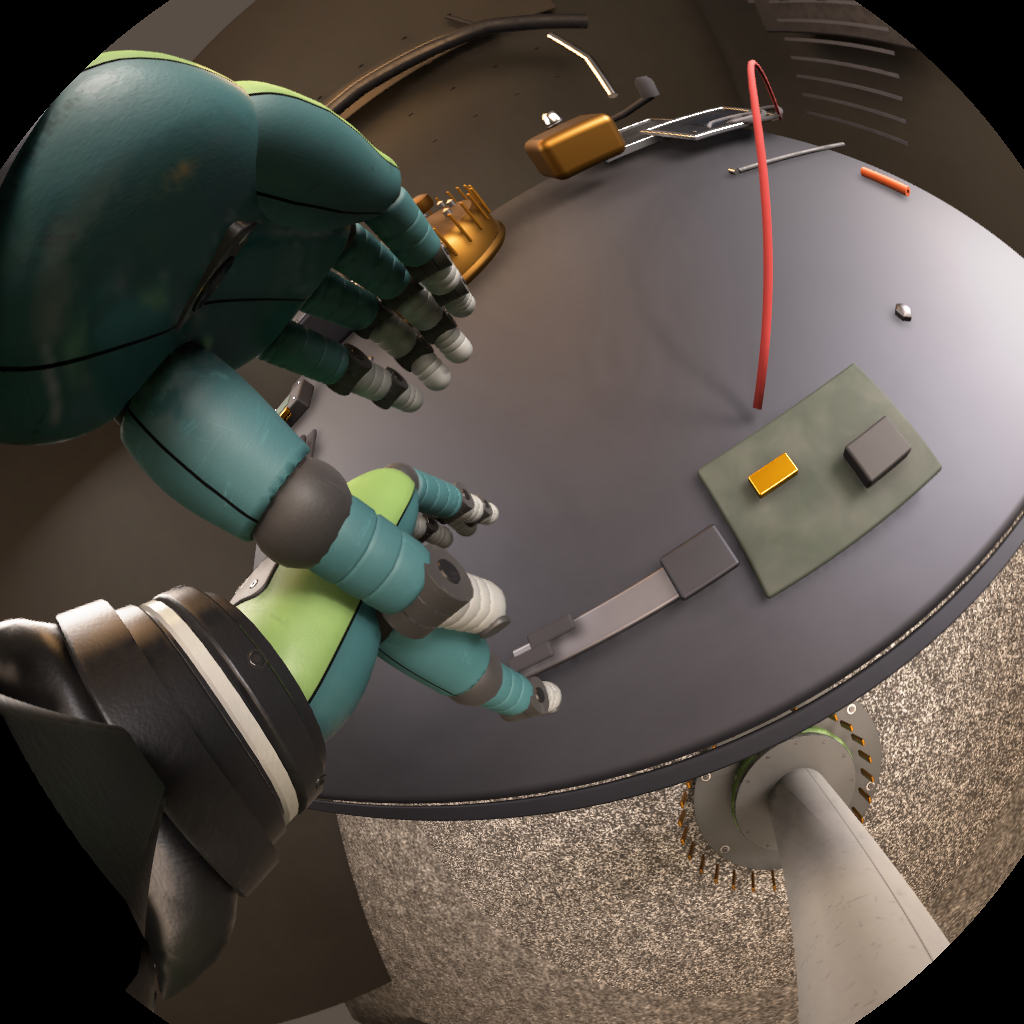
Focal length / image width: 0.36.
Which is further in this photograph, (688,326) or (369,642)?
(688,326)

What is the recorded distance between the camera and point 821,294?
30.0cm

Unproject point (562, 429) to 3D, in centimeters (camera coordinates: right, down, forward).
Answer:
(6.1, -10.0, 44.0)

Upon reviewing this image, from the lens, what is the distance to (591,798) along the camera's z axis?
25.7 cm

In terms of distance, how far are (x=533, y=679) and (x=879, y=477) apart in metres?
0.316

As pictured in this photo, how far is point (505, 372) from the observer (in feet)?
1.778

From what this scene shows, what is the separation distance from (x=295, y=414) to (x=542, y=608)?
1.048 m

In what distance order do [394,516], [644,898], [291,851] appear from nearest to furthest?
[394,516], [644,898], [291,851]

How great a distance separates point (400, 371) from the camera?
0.740m

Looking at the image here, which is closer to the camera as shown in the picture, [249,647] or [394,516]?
[249,647]

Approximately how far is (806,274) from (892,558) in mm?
392

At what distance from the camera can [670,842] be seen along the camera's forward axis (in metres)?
0.684

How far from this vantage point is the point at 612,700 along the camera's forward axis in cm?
29.3

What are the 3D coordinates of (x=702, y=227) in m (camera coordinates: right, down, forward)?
(0.328, -0.490, 0.447)

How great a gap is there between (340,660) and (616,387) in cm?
42.8

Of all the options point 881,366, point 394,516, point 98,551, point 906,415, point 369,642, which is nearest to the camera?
point 369,642

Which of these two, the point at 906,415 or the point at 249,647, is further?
the point at 906,415

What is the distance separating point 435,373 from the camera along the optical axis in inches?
6.30

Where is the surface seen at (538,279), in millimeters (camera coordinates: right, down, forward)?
(50, -442, 610)

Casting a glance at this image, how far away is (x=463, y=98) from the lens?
90.0 cm

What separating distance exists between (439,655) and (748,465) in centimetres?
31.8

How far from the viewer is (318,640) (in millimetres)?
68

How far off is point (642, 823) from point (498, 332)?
1281 millimetres
